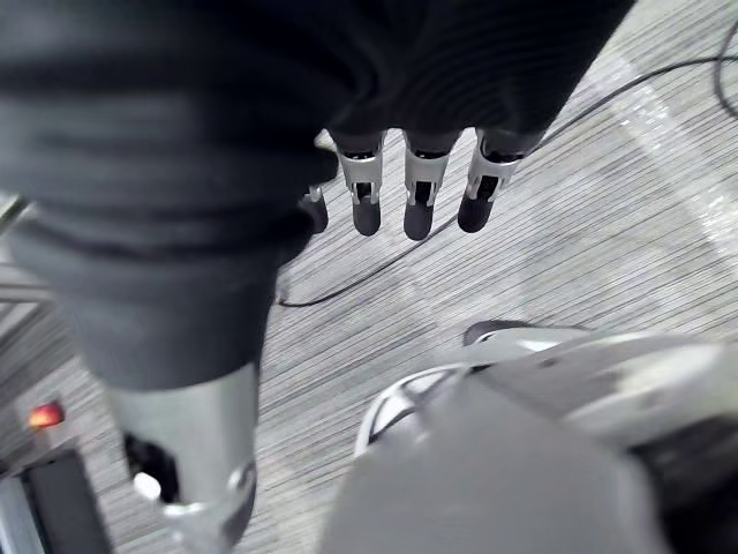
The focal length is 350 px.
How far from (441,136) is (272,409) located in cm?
64.2

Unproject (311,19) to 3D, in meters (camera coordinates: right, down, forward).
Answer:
(-0.007, -0.038, 0.048)

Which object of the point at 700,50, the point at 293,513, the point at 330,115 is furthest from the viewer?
the point at 293,513

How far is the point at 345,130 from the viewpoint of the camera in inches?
3.94

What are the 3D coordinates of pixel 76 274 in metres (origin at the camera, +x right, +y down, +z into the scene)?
(-0.042, -0.002, 0.052)

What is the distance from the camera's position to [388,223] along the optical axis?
1.943 feet

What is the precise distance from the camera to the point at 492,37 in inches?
2.55

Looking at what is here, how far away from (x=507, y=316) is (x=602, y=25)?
512 millimetres

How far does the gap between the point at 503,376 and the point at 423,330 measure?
1.389 feet

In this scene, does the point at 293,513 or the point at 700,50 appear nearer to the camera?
the point at 700,50

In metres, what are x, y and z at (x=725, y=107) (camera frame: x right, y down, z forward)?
(0.503, -0.251, 0.464)

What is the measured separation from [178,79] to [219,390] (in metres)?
0.051

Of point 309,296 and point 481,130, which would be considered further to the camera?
point 309,296

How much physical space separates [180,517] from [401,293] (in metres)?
0.531

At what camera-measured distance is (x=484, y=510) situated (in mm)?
102

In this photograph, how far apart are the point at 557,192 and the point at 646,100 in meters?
0.169

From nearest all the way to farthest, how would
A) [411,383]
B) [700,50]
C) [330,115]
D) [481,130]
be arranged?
[330,115] < [481,130] < [411,383] < [700,50]

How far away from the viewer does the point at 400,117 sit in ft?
0.296

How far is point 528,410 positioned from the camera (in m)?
0.132

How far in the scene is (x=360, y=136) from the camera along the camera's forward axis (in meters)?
0.106

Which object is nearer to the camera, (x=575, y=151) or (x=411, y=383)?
(x=411, y=383)

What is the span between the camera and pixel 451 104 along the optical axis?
83 millimetres

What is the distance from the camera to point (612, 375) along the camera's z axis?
0.131m
